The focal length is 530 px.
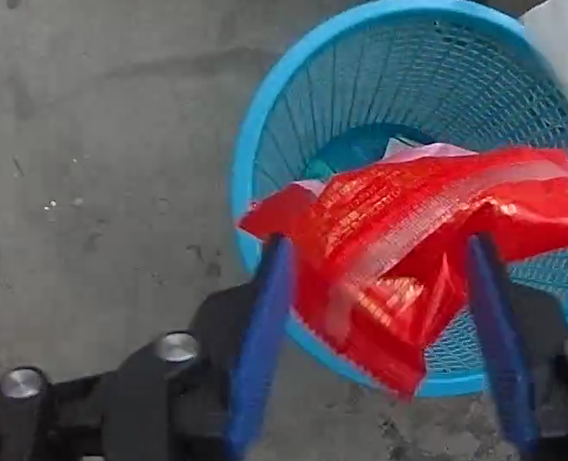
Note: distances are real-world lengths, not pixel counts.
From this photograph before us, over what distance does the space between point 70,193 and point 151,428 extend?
1.432 ft

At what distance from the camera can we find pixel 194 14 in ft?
1.547

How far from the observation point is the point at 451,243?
0.120 metres

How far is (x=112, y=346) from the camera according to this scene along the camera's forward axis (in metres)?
0.453

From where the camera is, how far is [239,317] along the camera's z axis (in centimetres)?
9.1

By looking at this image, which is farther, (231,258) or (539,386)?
(231,258)

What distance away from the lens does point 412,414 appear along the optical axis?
1.464ft

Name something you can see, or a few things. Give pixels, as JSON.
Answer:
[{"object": "red wrapper", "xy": [416, 232]}, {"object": "blue basket", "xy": [279, 95]}]

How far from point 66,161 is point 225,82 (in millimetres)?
167

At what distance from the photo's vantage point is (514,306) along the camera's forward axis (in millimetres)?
86

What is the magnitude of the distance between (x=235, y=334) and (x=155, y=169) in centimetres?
39.5

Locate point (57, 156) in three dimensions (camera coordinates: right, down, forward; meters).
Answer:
(-0.213, -0.059, 0.459)

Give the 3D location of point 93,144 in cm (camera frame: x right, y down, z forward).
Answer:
(-17.6, -7.1, 46.0)

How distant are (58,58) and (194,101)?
14.7 cm

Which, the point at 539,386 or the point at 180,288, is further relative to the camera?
the point at 180,288

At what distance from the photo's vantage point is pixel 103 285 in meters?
0.457

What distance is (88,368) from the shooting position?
17.77 inches

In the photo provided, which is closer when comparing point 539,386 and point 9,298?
point 539,386
